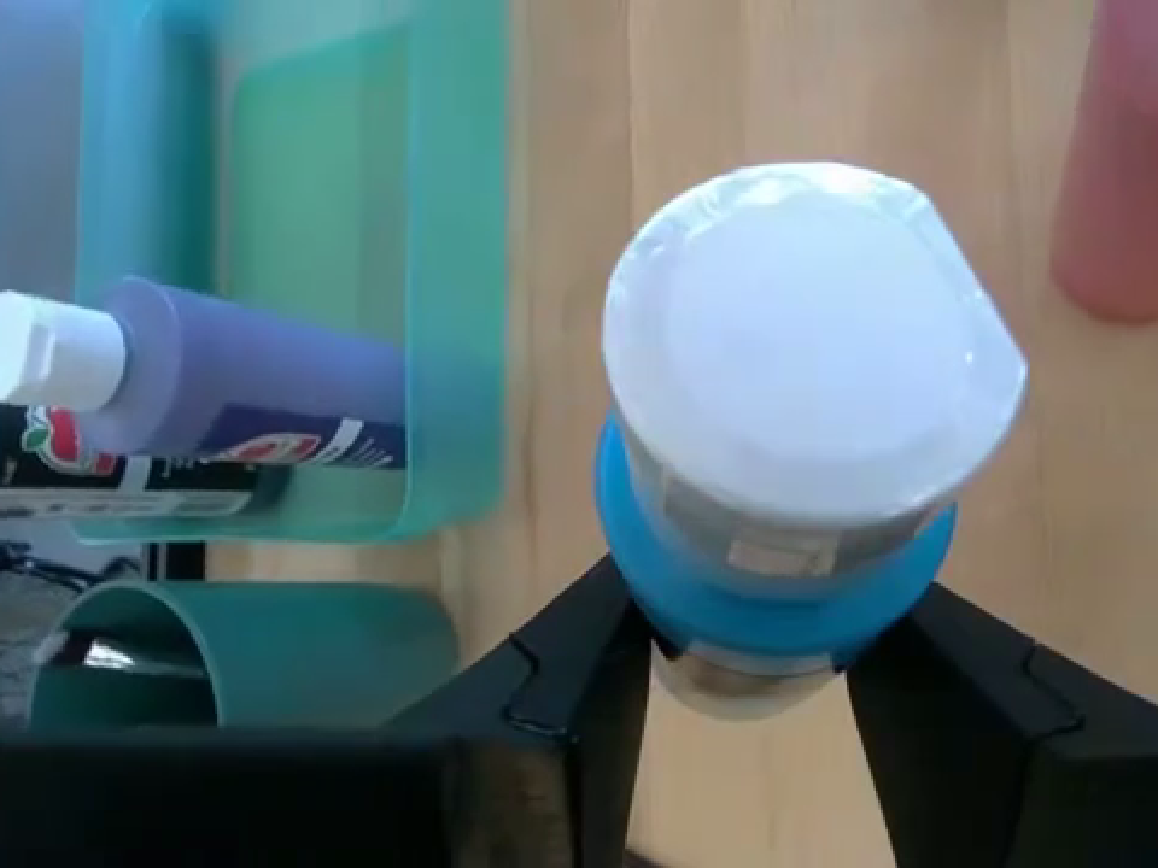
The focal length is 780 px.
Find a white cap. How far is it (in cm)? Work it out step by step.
Location: (44, 345)
Edges: (39, 403), (53, 303)
Apparent span = sqrt((53 - 39)^2 + (403 - 303)^2) = 101 px
Physical span: about 2.5 cm
Distance = focal length * physical span / apparent span = 780 * 2.5 / 101 = 19.3 cm
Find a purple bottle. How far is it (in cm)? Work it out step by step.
Location: (194, 377)
Edges: (182, 456), (193, 292)
Apparent span = sqrt((193 - 182)^2 + (456 - 292)^2) = 164 px
Physical span: about 4.6 cm
Distance = focal length * physical span / apparent span = 780 * 4.6 / 164 = 21.9 cm
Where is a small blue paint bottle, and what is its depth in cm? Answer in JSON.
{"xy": [816, 370], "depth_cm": 4.7}
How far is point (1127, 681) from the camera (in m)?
0.23
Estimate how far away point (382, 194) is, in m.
0.36
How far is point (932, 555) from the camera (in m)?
0.07
